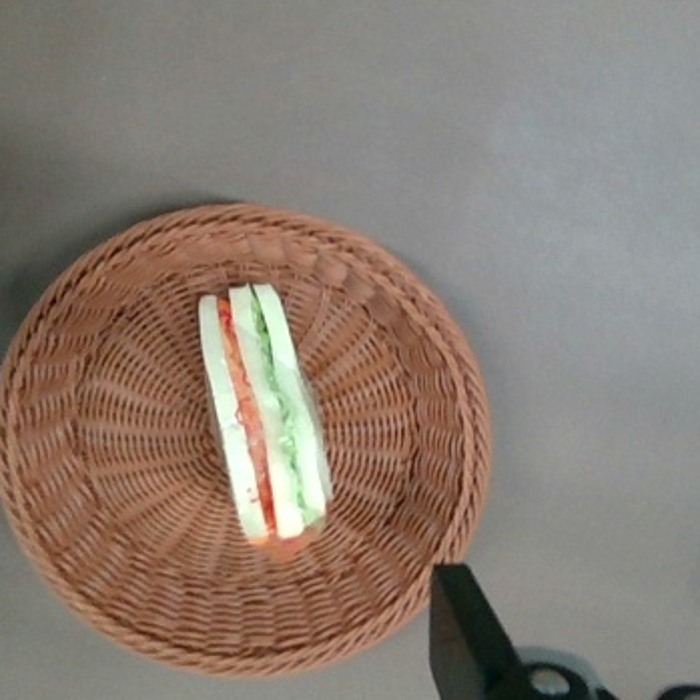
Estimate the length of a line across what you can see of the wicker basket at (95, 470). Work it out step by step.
True span: about 28.8 cm
Opposite edges: (103, 630), (378, 248)
Apparent span = sqrt((378 - 103)^2 + (630 - 248)^2) = 471 px
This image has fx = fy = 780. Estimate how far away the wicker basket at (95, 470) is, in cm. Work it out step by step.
Depth = focal length * true span / apparent span = 780 * 28.8 / 471 = 47.7 cm
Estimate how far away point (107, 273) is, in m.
0.435
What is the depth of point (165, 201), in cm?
47.9
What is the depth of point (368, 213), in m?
0.481
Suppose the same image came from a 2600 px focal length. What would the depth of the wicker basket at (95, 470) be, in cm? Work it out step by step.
Depth = focal length * true span / apparent span = 2600 * 28.8 / 471 = 159.0 cm
